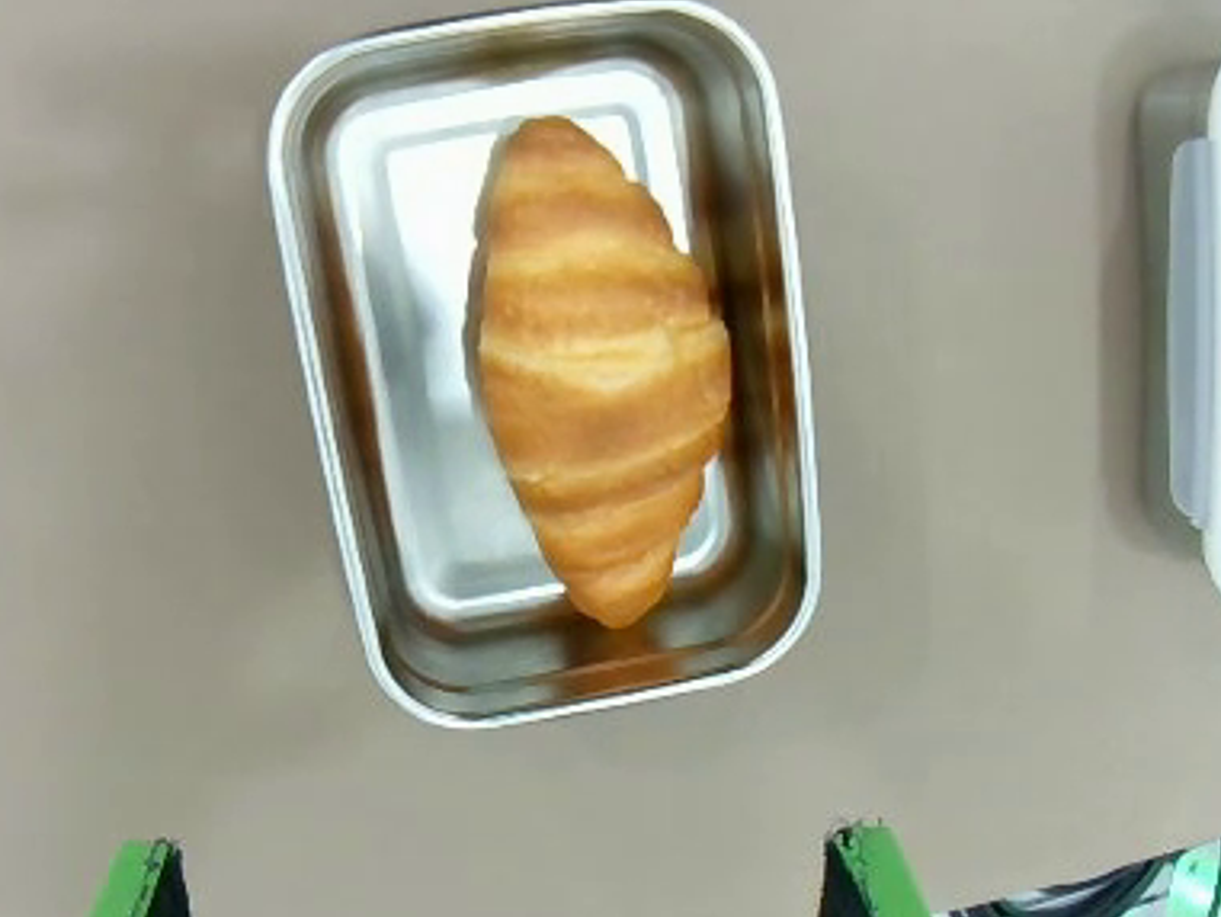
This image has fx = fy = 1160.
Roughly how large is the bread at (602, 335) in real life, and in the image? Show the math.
True size ≈ 13.6 cm
Opposite edges: (602, 149), (602, 623)
Apparent size = 623 − 149 = 474 px
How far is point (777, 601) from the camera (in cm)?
33.1
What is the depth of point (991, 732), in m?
0.400
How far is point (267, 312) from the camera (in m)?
0.332
